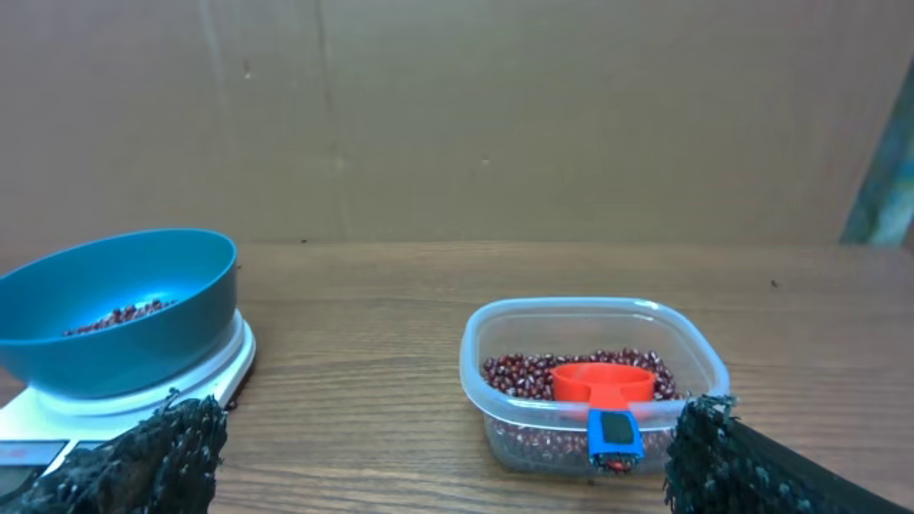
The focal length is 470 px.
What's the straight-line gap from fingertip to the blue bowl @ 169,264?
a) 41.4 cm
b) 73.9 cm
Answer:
a
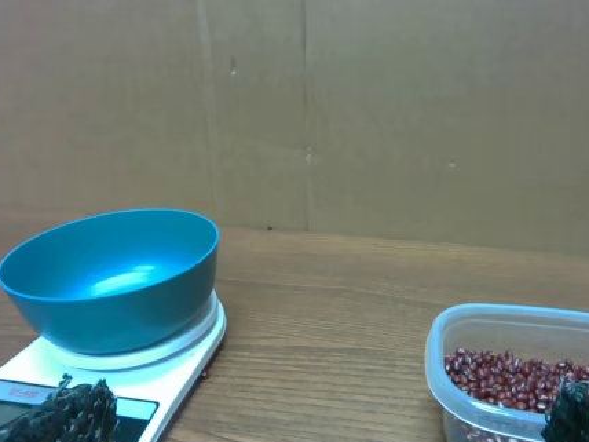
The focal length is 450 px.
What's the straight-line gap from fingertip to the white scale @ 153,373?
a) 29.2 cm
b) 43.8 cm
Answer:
a
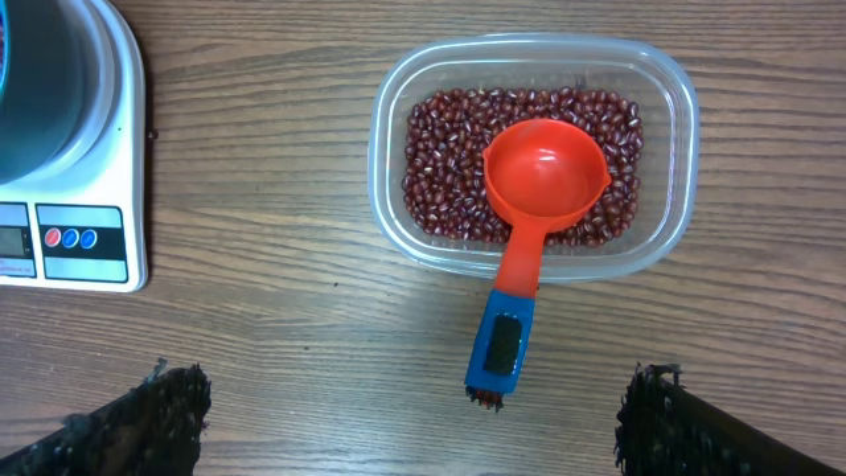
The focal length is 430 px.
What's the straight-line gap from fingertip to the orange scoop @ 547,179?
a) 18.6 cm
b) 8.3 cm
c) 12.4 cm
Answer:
a
